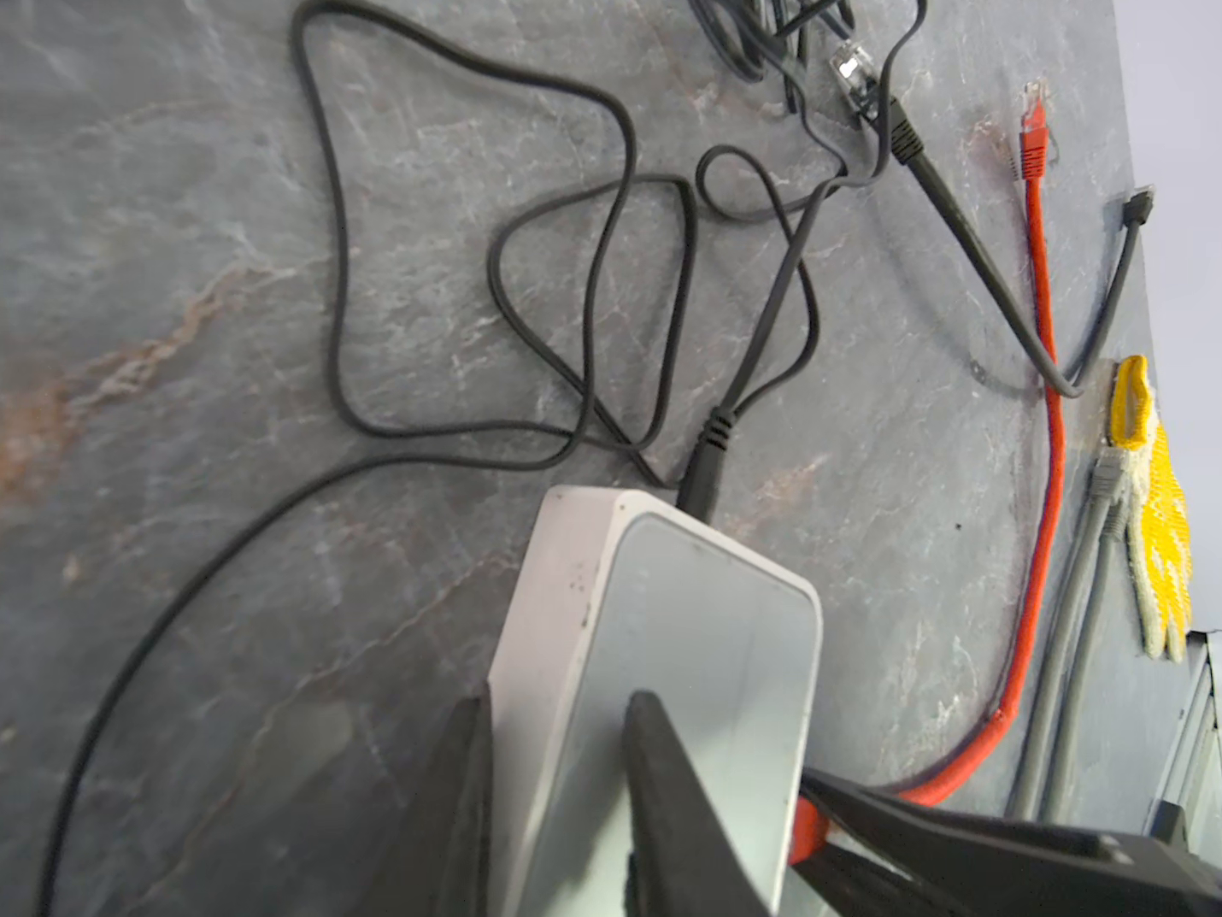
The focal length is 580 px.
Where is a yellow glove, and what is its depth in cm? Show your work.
Position in the image: (1160, 536)
Edges: (1130, 357), (1177, 661)
Size in pixels = √((1177 − 1130)² + (661 − 357)²) = 308 px
Real size ≈ 22.5 cm
Depth = focal length × real size ÷ size in pixels = 580 × 22.5 ÷ 308 = 42.4 cm
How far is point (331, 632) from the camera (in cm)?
9.2
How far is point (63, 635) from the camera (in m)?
0.074
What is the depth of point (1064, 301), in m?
0.328
